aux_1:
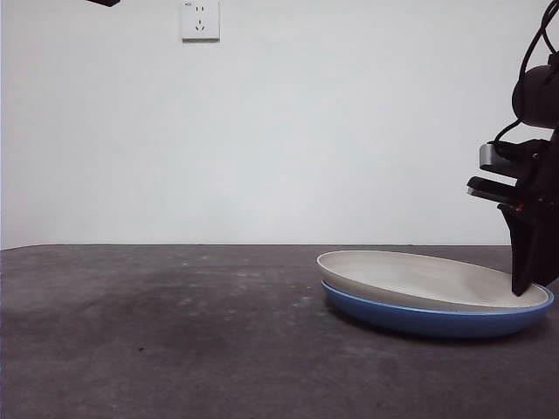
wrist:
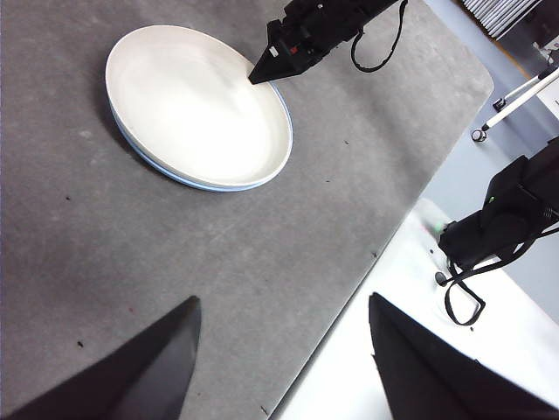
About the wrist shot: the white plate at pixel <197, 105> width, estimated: 206 millimeters
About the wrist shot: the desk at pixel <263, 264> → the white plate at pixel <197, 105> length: 193 millimeters
